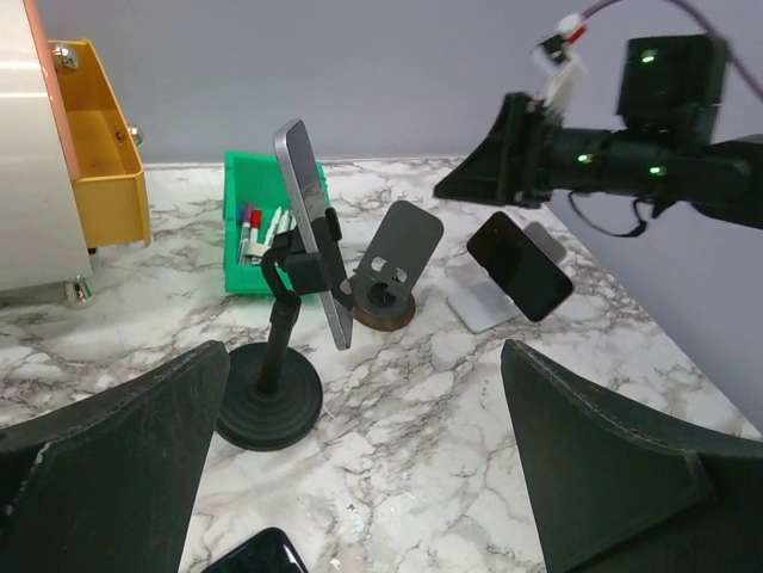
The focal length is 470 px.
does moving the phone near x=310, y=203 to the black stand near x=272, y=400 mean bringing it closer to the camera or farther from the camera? farther
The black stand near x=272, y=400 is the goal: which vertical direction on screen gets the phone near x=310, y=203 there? down
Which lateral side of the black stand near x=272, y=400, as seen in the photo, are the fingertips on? right
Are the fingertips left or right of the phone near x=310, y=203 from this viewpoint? right
